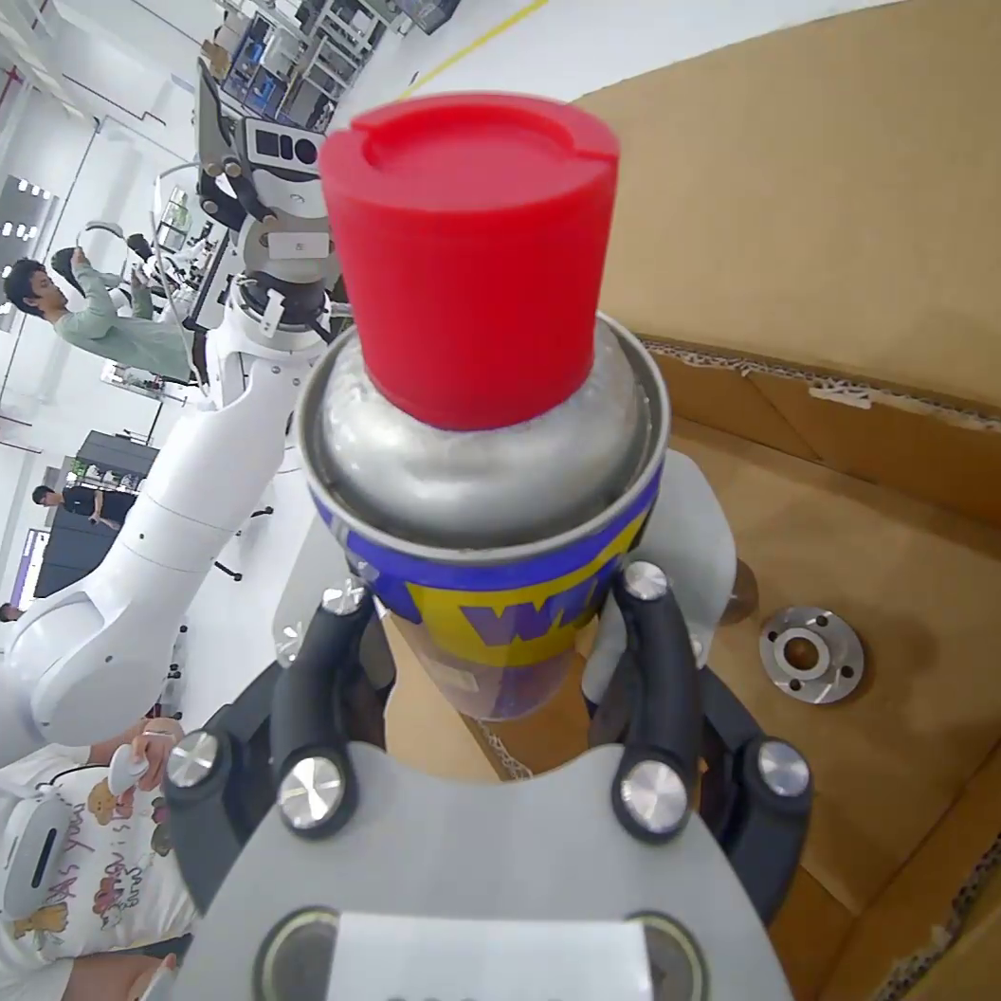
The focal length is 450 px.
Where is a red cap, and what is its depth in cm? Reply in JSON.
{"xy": [468, 209], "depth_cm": 4.3}
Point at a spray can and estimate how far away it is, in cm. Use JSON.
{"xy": [485, 432], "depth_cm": 6.5}
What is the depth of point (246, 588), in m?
2.875
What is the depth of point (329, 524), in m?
0.075
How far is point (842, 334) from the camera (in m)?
0.148
